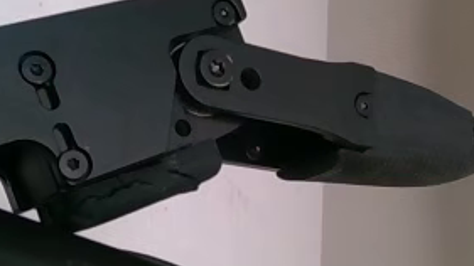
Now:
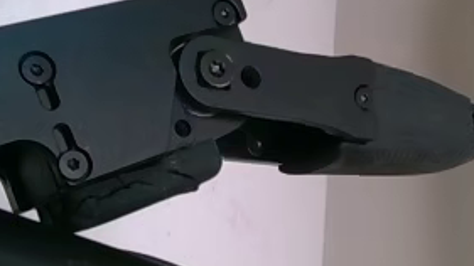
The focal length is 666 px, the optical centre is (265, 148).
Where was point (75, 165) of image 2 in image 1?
on the gripper
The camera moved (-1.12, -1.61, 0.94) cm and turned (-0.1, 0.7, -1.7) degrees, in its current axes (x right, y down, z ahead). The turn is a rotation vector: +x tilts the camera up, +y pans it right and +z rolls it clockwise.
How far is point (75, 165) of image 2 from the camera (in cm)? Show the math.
Same point in image 1: it moves with the camera, so can't triangulate
Estimated depth ≈ 7.8 cm
